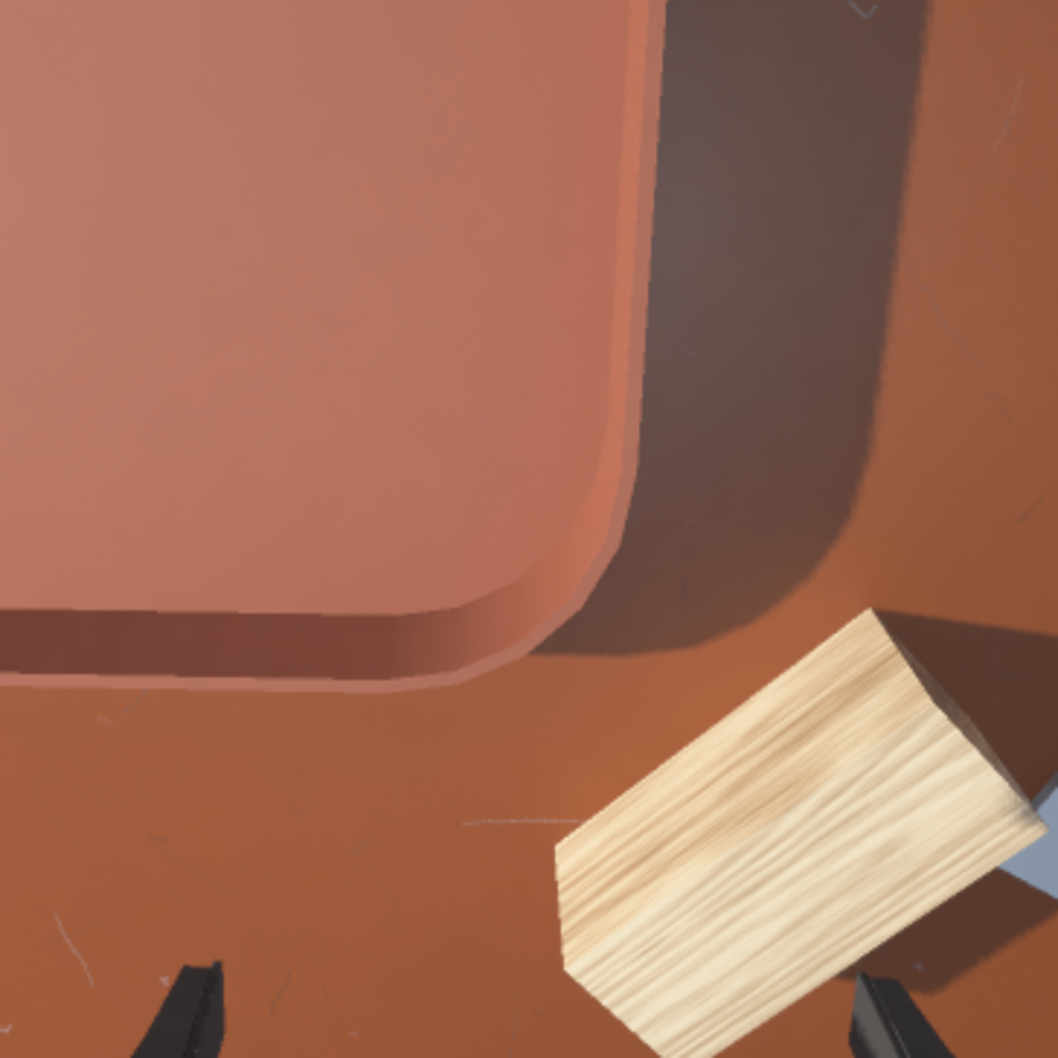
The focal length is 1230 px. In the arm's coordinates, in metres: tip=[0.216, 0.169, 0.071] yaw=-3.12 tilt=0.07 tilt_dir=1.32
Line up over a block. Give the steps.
Block: pixel (783, 847)
Where the gripper would land: (518, 597)
Error right in the picture ≈ 0.044 m
Error up in the picture ≈ -0.029 m
Picture right, in the arm's axes = (cos(yaw), sin(yaw)) = (cos(-3.12), sin(-3.12)) = (-1.000, -0.022)
Picture up, in the arm's axes = (-sin(yaw), cos(yaw)) = (0.022, -1.000)
Move = error right × picture right + error up × picture up = 0.044 × (-1.000, -0.022) + (-0.029) × (0.022, -1.000) = (-0.045, 0.028) m
New position = tip + move = (0.216, 0.169) + (-0.045, 0.028) = (0.171, 0.197) m
Length of the move = √((-0.045)² + 0.028²) = 0.053 m
Lined up to begin with (within 0.02 m)? 0.053 ≥ 0.02, so no
